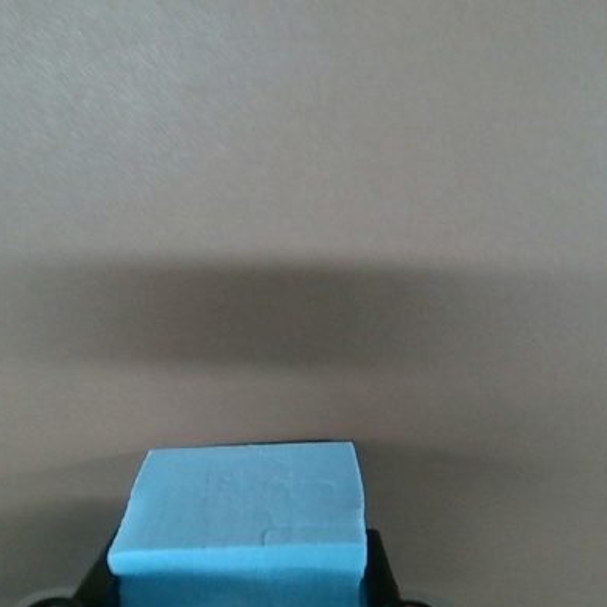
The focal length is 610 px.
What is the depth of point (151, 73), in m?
0.142
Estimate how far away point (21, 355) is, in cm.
15.7
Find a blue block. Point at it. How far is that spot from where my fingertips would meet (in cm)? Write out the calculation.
Where the fingertips would meet: pixel (247, 558), depth ≈ 16.4 cm
Blue block: pixel (237, 556), depth ≈ 13.3 cm
Forward = object depth - fingertip depth = 13.3 - 16.4 = -3.1 cm
Right of the fingertips ≈ 0.0 cm
Down from the fingertips ≈ -1.2 cm
Distance = sqrt(forward^2 + right^2 + down^2) = sqrt((-3.1)^2 + 0.0^2 + (-1.2)^2) = 3.3 cm
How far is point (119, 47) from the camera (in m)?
0.140
